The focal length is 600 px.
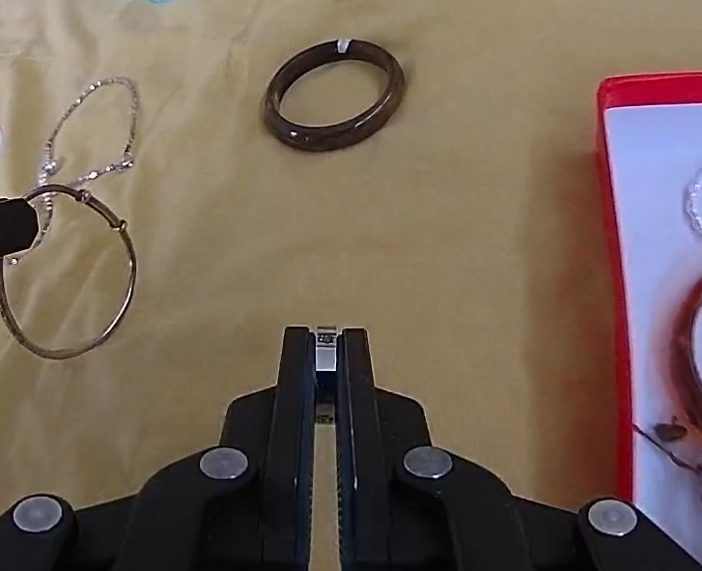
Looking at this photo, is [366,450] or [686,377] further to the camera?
[686,377]

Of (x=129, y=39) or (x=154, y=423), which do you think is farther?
(x=129, y=39)

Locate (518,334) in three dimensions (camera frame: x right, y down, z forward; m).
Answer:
(0.058, 0.018, 0.202)

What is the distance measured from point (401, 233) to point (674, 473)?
0.462 feet

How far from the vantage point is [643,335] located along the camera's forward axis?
7.39 inches

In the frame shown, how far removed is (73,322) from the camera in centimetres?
25.8

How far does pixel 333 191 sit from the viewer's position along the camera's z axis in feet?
0.867

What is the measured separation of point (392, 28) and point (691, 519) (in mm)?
283

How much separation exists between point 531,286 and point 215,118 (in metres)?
0.196

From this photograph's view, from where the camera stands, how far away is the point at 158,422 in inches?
8.62

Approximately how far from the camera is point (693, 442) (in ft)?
0.532

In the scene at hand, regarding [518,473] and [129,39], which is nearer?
[518,473]

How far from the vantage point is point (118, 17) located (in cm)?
41.4

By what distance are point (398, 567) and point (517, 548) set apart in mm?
15

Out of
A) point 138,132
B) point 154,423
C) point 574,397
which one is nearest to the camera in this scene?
point 574,397

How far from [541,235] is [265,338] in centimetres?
11.4

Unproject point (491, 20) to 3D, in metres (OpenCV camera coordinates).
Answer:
(0.078, -0.140, 0.292)

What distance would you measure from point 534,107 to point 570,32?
5.7cm

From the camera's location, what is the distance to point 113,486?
207 mm

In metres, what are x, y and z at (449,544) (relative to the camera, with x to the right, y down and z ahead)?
(0.012, 0.032, 0.068)

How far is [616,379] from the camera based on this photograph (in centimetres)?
17.9

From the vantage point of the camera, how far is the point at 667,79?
0.194 meters

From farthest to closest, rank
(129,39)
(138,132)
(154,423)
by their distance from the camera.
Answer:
(129,39)
(138,132)
(154,423)
